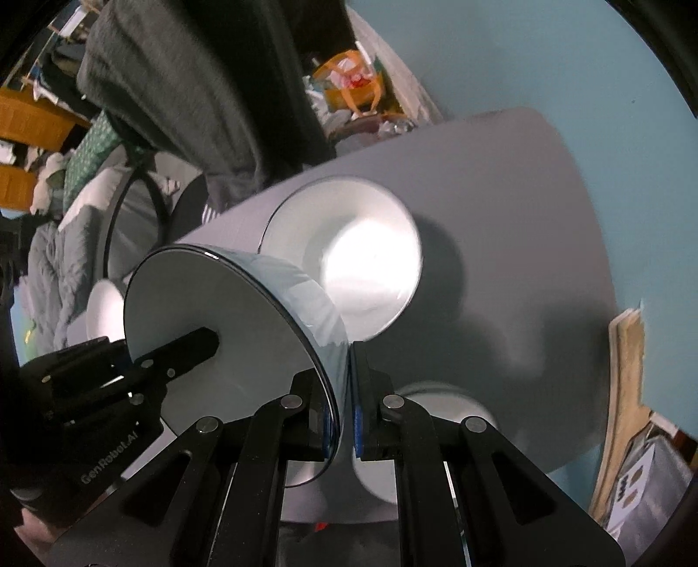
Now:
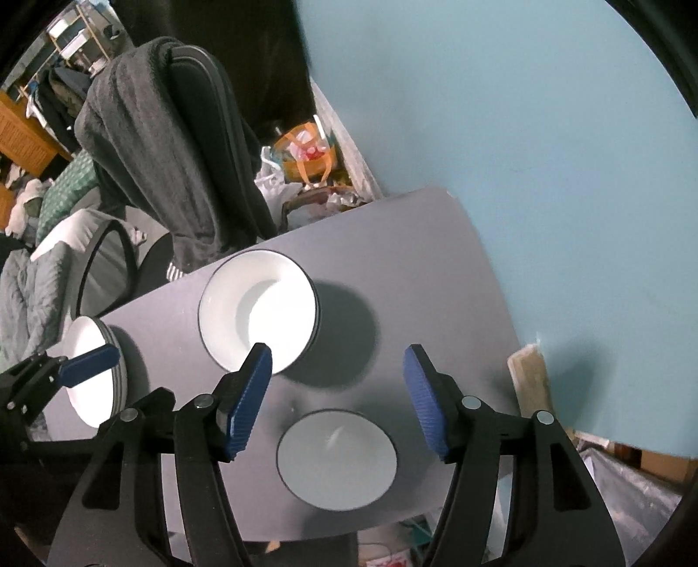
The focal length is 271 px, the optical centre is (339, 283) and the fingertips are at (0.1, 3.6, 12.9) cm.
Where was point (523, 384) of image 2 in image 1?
[624, 356]
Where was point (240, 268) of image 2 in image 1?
[309, 202]
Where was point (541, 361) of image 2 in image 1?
[641, 331]
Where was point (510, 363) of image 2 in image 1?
[612, 330]
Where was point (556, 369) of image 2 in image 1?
[656, 340]
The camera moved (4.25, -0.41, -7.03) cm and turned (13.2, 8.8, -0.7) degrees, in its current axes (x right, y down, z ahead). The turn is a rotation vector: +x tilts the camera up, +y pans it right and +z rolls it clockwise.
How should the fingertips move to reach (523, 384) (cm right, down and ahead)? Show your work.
Same point in image 1: (624, 356)
Lens distortion: too large to triangulate
Depth by eye ~ 21.8 cm
Right of the camera ~ 19.1 cm
Down from the camera ~ 10.4 cm
From the fingertips = (right, down, depth) - fingertips = (19.1, 10.4, 21.8) - (0.1, 3.6, 12.9) = (19.0, 6.8, 8.9) cm
Between the fingers? no
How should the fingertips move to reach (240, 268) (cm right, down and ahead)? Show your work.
Same point in image 1: (309, 202)
Lens distortion: too large to triangulate
Depth by eye ~ 25.0 cm
Right of the camera ~ -9.6 cm
Down from the camera ~ -1.5 cm
From the fingertips = (right, down, depth) - fingertips = (-9.6, -1.5, 25.0) - (0.1, 3.6, 12.9) = (-9.7, -5.1, 12.1) cm
Between the fingers? no
